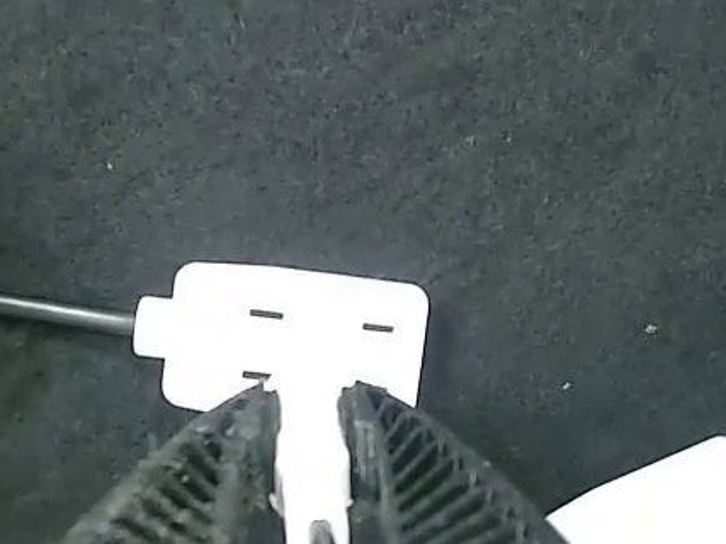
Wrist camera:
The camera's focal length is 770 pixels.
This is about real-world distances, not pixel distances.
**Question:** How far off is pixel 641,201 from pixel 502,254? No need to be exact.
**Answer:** About 0.03m

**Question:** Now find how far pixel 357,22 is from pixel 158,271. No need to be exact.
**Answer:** About 0.07m

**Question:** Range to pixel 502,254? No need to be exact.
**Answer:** About 0.17m

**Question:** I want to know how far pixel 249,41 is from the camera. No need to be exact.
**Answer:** About 0.17m

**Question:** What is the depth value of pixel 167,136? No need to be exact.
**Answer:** About 0.17m

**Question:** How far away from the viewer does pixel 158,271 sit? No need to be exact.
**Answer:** About 0.16m

